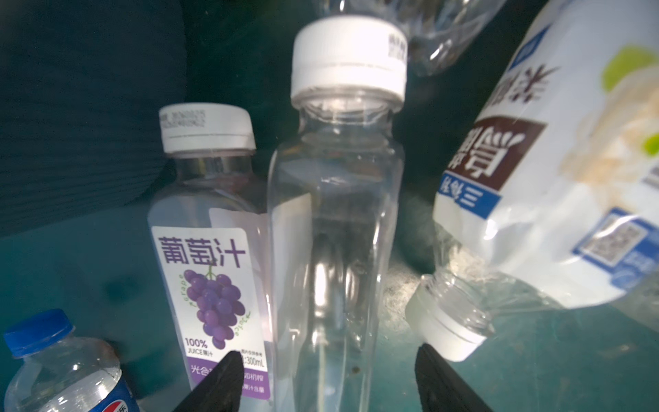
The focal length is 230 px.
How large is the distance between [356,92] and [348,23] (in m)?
0.016

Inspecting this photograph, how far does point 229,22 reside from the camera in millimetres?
117

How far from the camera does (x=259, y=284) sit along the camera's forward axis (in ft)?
0.350

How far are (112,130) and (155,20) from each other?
1.93 inches

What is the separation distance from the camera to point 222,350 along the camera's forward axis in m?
0.124

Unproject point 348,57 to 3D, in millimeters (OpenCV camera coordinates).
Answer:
(6, -44, 64)

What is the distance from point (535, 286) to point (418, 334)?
0.047 meters

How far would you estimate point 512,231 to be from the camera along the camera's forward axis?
6.5cm

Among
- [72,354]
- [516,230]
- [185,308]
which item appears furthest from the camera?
[72,354]

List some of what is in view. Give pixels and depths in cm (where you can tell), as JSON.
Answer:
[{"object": "grape-juice bottle", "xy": [210, 272], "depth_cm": 11.1}, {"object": "clear white-capped bottle", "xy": [335, 249]}]

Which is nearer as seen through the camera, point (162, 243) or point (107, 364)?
point (162, 243)

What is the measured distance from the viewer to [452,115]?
0.109m

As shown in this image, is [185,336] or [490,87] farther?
[185,336]

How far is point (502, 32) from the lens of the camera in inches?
3.84

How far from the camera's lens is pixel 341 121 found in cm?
7.3

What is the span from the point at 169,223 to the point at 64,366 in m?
0.169

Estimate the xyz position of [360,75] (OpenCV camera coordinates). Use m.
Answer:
(0.010, -0.040, 0.066)

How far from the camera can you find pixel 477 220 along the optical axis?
71 millimetres
